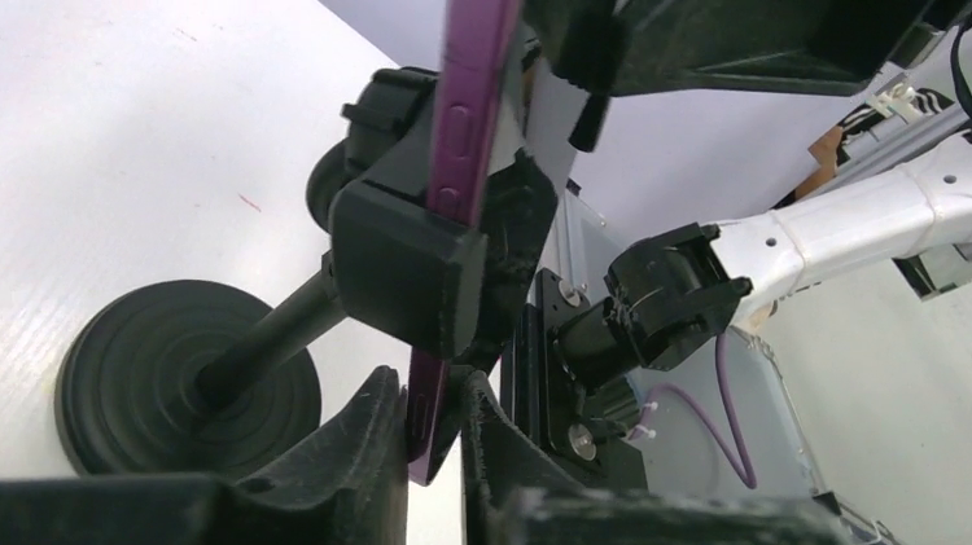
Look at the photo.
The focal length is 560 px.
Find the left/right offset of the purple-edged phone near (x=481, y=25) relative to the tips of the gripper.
For the fingers to line up with the purple-edged phone near (x=481, y=25), the hand should shift 0.3 inches right.
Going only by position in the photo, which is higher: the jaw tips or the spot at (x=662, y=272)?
The spot at (x=662, y=272) is higher in the photo.
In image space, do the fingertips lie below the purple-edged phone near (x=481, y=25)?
Yes.
